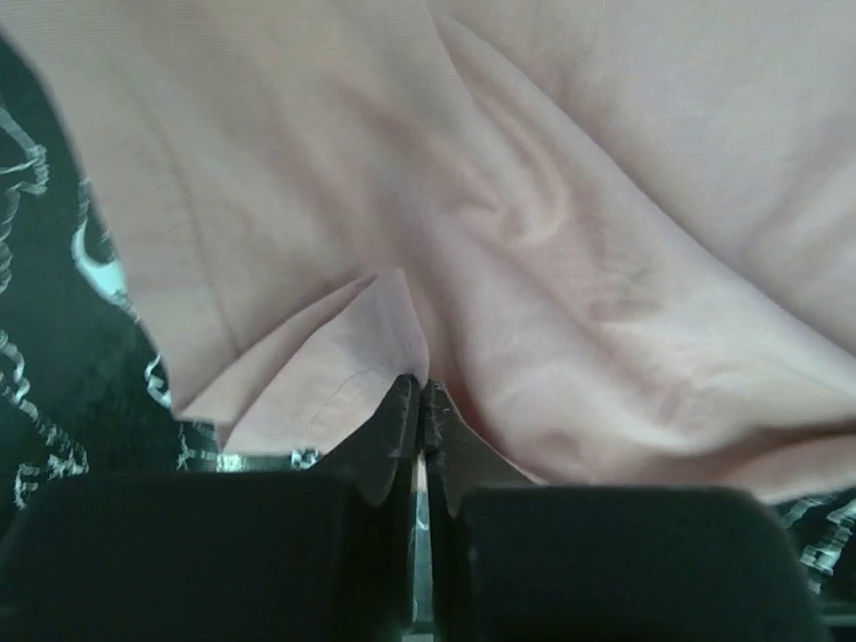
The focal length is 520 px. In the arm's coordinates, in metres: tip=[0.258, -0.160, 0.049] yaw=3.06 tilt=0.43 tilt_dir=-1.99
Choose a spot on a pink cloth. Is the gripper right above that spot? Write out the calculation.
Pink cloth: at (388, 336)
Going straight down, the gripper lands at: (412, 350)
Offset right in the image ~ -0.007 m
Offset up in the image ~ 0.004 m
Image right, in the arm's axes = (cos(yaw), sin(yaw)) = (cos(3.06), sin(3.06)) = (-0.997, 0.082)
Image up, in the arm's axes = (-sin(yaw), cos(yaw)) = (-0.082, -0.997)
Move = offset right * image right + offset up * image up = -0.007 * (-0.997, 0.082) + 0.004 * (-0.082, -0.997) = (0.007, -0.005) m
Target = tip + move = (0.258, -0.160) + (0.007, -0.005) = (0.265, -0.165) m
Length of the move = sqrt(0.007**2 + (-0.005)**2) = 0.009 m
Lined up (within 0.02 m)? 0.009 < 0.02, so yes
